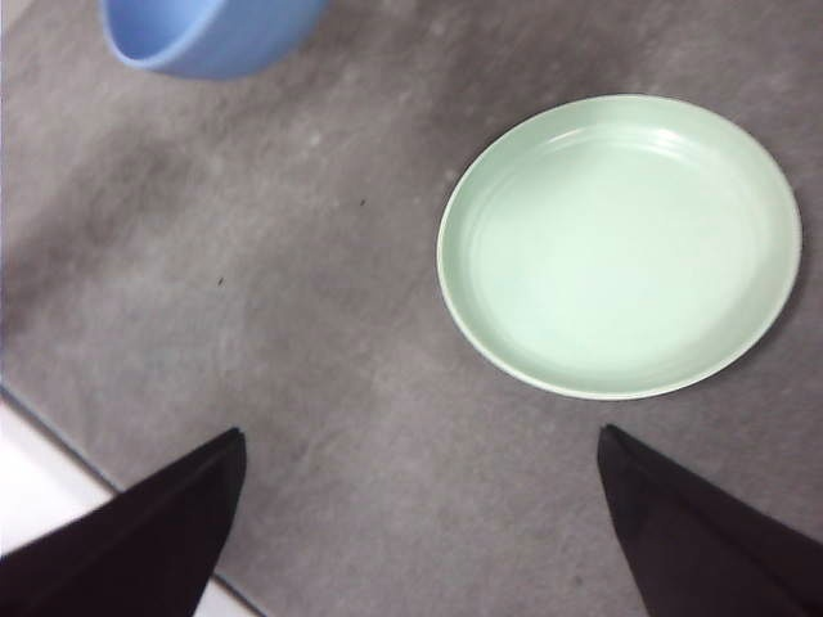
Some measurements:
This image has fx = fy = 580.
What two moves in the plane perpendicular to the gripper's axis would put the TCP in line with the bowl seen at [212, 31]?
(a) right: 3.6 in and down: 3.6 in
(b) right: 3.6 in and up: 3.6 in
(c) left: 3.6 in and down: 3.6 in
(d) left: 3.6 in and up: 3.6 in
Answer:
d
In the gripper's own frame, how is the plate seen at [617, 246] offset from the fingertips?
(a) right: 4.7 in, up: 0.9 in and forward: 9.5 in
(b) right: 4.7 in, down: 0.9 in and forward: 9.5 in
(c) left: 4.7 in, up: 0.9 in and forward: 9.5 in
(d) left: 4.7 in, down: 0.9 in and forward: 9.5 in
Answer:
b
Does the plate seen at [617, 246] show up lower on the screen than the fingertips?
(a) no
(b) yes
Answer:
a
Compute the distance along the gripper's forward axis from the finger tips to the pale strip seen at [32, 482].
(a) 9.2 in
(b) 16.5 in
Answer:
a
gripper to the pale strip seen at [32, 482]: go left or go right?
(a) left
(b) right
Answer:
a
